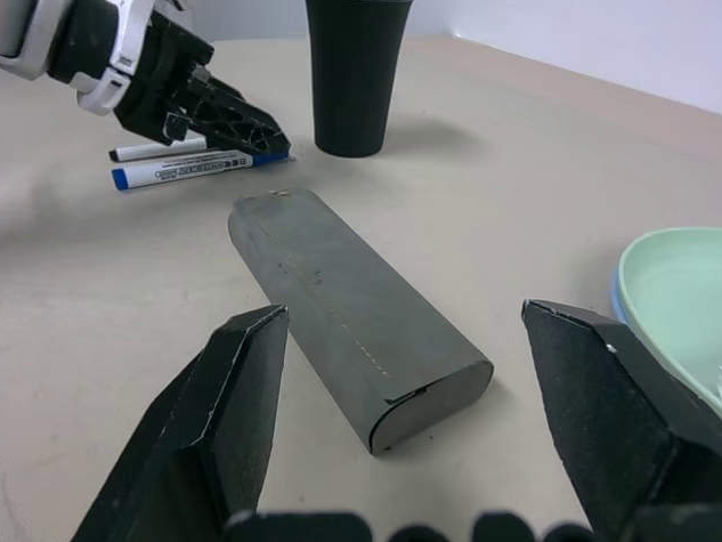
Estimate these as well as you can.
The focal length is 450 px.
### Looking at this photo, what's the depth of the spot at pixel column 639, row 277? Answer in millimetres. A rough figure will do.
~236 mm.

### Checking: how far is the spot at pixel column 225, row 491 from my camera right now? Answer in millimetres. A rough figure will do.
~64 mm.

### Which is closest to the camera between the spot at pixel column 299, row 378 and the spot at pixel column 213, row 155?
The spot at pixel column 299, row 378.

